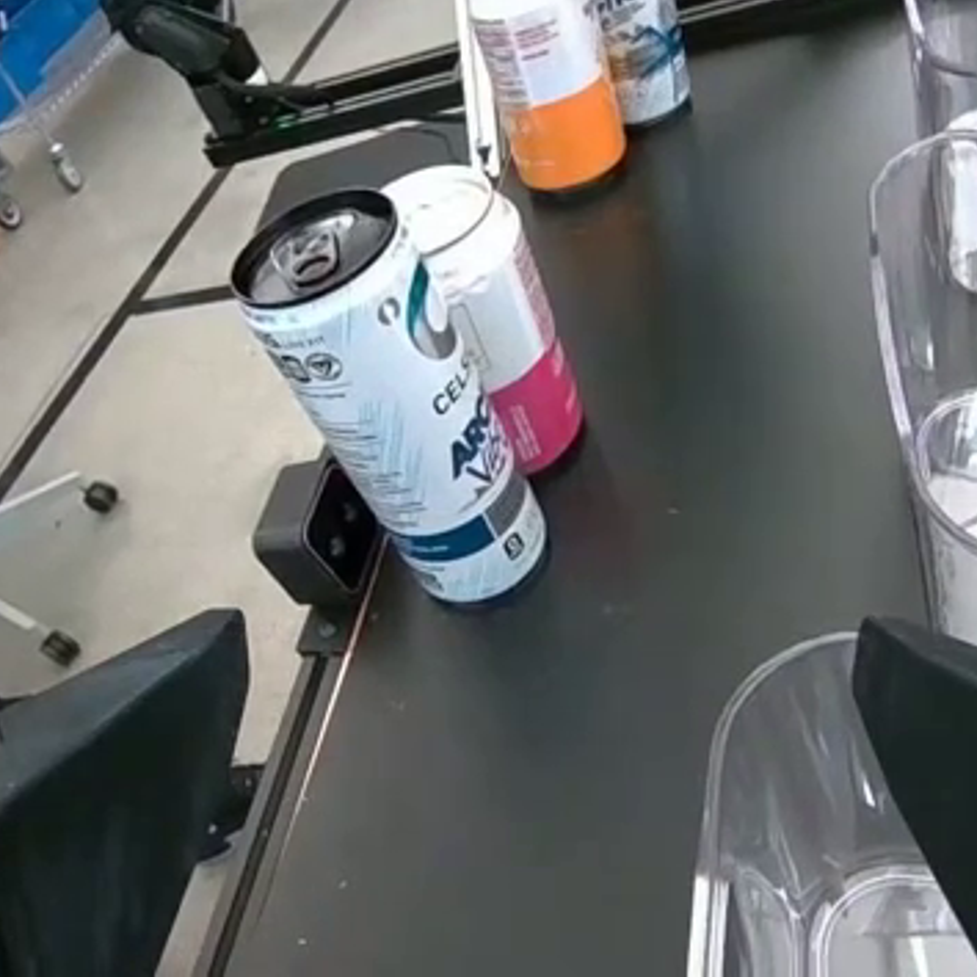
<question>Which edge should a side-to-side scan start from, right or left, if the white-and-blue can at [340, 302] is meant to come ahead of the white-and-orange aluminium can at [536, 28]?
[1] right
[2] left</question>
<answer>[2]</answer>
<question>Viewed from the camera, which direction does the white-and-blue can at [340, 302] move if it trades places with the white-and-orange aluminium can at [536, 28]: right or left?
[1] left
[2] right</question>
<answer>[2]</answer>
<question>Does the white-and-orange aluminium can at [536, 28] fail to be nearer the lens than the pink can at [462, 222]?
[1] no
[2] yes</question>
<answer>[2]</answer>
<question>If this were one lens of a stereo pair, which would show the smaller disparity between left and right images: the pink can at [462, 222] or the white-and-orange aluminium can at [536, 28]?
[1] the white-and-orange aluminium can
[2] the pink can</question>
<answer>[1]</answer>
